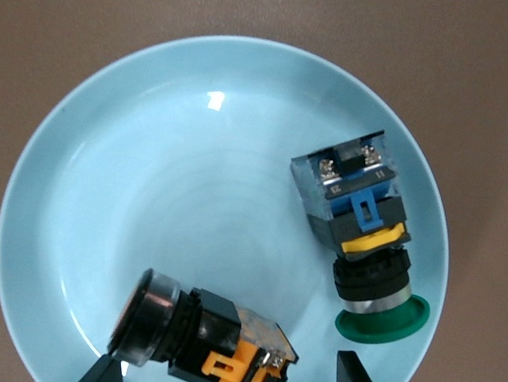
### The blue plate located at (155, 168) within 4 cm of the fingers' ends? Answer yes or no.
no

